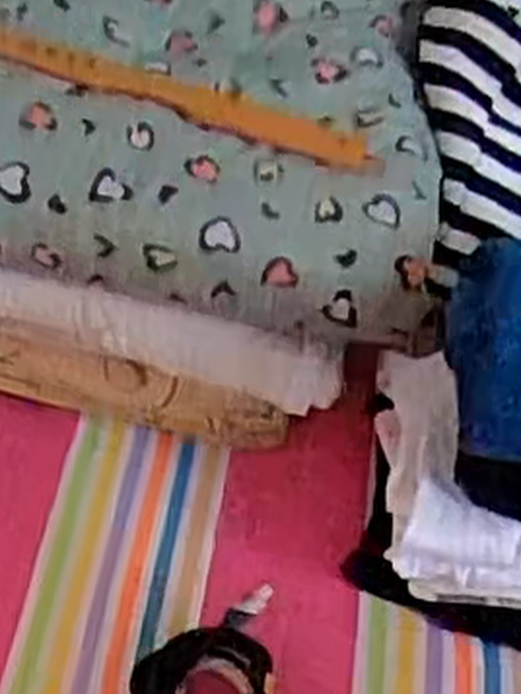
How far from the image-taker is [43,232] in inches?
29.33

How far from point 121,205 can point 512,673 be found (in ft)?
1.275

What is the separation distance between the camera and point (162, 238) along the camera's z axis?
745 millimetres

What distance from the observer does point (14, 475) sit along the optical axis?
87.6 centimetres

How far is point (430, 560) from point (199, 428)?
0.726 ft

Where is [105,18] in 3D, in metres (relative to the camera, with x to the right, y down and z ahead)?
(-0.106, -0.222, 0.822)

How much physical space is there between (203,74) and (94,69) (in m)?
0.072

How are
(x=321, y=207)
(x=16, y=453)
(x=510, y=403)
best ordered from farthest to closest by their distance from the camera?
1. (x=16, y=453)
2. (x=321, y=207)
3. (x=510, y=403)

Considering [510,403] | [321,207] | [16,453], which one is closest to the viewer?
[510,403]

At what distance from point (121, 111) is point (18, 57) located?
0.255ft

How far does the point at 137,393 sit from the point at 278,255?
0.566 feet

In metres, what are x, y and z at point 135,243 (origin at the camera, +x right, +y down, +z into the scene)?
(-0.079, -0.064, 0.746)

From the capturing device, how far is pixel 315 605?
0.786 metres

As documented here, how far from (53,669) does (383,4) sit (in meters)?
0.538

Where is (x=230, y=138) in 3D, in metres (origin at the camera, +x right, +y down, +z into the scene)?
(-0.020, -0.131, 0.772)

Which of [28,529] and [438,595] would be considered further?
[28,529]

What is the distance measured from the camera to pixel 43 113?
74.7 cm

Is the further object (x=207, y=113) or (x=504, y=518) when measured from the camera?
(x=207, y=113)

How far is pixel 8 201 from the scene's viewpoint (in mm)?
734

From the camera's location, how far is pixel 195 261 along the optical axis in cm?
75.5

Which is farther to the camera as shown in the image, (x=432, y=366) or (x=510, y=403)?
(x=432, y=366)

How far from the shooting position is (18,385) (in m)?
0.856

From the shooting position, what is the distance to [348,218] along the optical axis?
0.773 m
